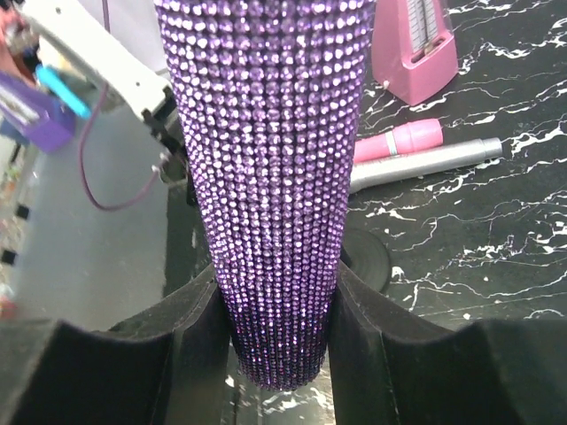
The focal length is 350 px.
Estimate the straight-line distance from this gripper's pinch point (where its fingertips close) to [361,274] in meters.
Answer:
0.302

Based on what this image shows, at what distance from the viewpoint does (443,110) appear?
0.507 metres

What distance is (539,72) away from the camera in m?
0.480

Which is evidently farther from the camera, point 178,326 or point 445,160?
point 445,160

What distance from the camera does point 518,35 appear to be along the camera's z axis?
1.698 feet

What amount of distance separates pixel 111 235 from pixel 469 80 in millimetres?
657

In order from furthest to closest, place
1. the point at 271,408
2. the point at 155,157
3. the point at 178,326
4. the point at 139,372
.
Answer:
the point at 155,157, the point at 271,408, the point at 178,326, the point at 139,372

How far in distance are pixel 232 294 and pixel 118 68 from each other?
0.489 meters

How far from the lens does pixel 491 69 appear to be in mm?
509

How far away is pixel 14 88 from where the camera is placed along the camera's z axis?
756 millimetres

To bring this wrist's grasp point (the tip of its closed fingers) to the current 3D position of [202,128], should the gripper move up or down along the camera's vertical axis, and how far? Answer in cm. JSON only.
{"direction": "up", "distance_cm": 3.6}

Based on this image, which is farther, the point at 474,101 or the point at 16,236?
the point at 16,236

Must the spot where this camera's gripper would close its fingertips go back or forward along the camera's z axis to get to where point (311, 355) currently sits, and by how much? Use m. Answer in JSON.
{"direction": "back", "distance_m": 0.035}

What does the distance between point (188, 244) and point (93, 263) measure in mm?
204

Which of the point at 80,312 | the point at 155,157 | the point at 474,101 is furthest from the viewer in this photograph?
the point at 155,157

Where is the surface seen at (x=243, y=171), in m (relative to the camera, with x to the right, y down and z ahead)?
(-0.008, -0.009, 0.067)

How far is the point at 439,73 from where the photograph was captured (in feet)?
1.650

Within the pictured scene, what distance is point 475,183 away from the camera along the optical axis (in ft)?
1.455

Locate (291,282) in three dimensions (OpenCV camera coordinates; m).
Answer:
(0.002, 0.017, 0.087)

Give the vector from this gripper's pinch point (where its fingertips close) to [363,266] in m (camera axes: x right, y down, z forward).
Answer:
(0.101, 0.044, 0.284)

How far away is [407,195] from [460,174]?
0.234 ft

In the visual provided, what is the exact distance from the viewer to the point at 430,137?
0.457 m

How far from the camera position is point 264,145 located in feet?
0.208

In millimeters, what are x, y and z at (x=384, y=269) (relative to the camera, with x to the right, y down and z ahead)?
(122, 65, 424)

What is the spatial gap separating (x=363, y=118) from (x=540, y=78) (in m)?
0.244

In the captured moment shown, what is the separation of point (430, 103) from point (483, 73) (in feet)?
0.285
